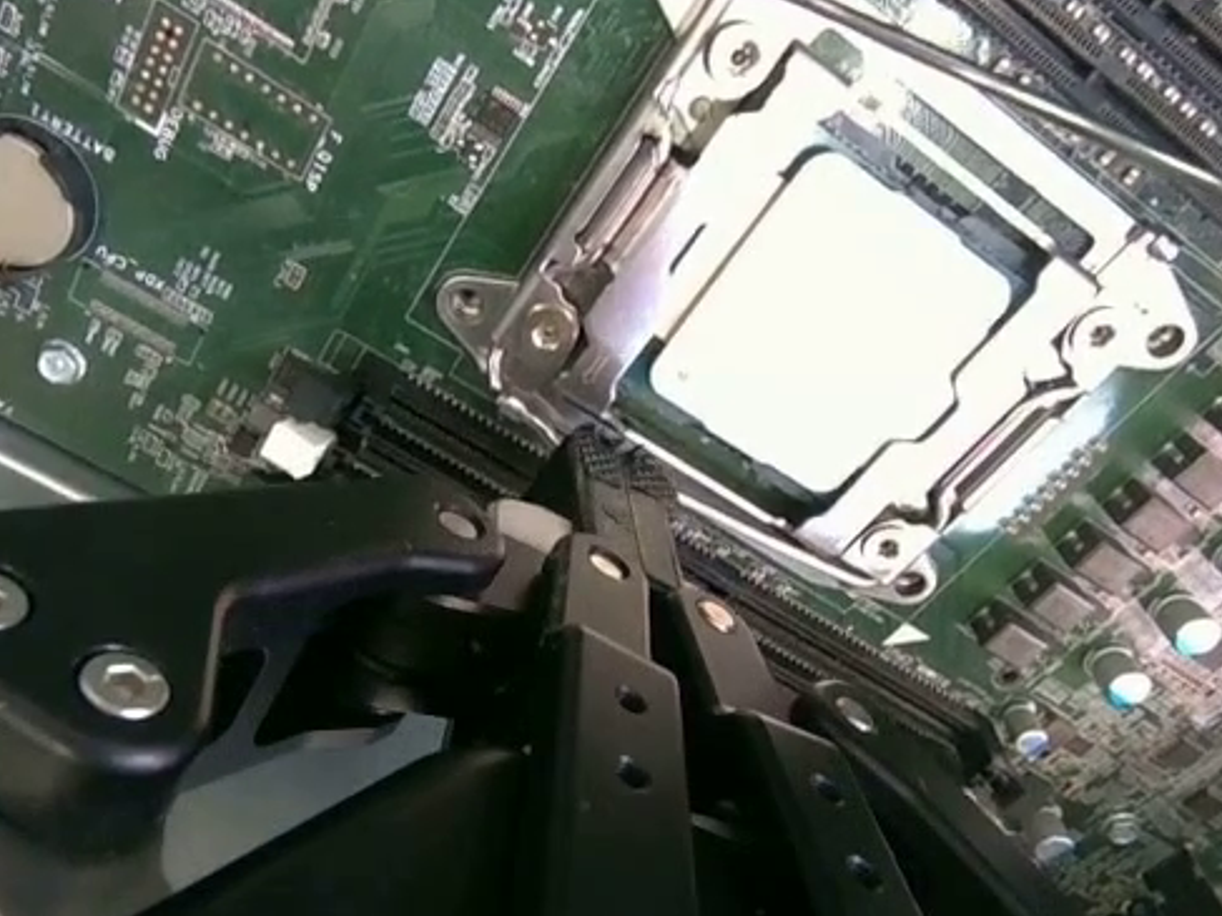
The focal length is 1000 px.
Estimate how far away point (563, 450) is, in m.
0.153
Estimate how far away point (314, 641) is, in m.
0.106
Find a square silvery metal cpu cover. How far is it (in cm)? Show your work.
Position in the image: (834, 304)
Endpoints: (747, 454), (926, 215)
Span in the image = √((926 − 747)² + (454 − 215)²) = 299 px
True span ≈ 4.3 cm
Distance = focal length × true span / span in the image = 1000 × 4.3 / 299 = 14.4 cm
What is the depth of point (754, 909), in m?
0.084
